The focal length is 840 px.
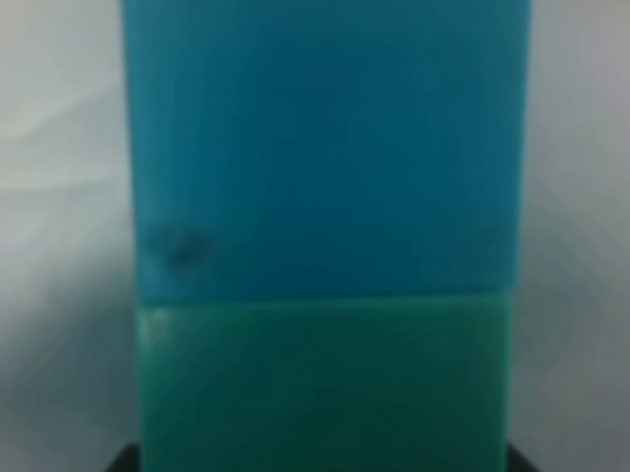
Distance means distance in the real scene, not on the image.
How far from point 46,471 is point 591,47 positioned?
91 millimetres

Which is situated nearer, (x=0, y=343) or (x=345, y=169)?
(x=345, y=169)

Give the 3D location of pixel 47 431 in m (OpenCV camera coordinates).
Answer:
(-0.039, 0.028, 0.120)

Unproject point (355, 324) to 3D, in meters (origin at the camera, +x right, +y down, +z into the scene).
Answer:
(0.005, 0.010, 0.094)

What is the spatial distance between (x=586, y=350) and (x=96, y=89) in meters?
0.077

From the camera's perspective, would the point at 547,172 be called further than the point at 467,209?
Yes

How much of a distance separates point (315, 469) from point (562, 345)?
0.046 m

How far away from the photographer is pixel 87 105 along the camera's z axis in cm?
11.4

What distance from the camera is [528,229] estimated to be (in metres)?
0.119

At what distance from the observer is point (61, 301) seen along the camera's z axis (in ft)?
0.386

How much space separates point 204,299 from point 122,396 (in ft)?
0.121

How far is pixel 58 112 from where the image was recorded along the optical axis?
115 millimetres

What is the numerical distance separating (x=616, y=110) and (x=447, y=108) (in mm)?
35

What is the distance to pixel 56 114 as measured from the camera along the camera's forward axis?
115 mm

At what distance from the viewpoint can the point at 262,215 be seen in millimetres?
91

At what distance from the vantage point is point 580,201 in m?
0.119

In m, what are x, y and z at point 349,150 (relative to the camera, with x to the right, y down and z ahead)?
(0.004, -0.009, 0.093)

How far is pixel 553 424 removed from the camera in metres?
0.124

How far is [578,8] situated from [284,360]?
0.062 metres

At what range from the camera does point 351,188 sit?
0.306 feet

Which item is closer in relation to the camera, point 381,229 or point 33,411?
point 381,229
